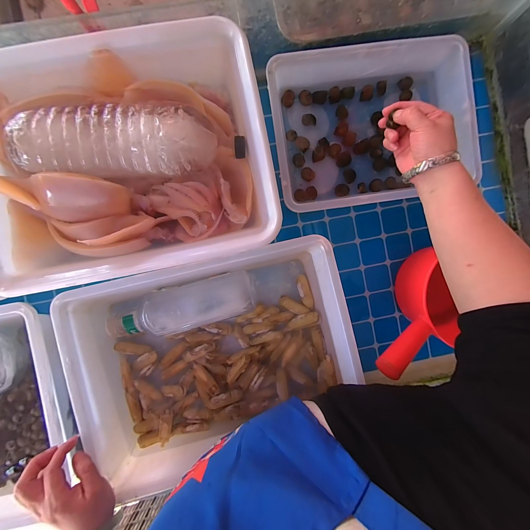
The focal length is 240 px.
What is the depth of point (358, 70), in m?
0.39
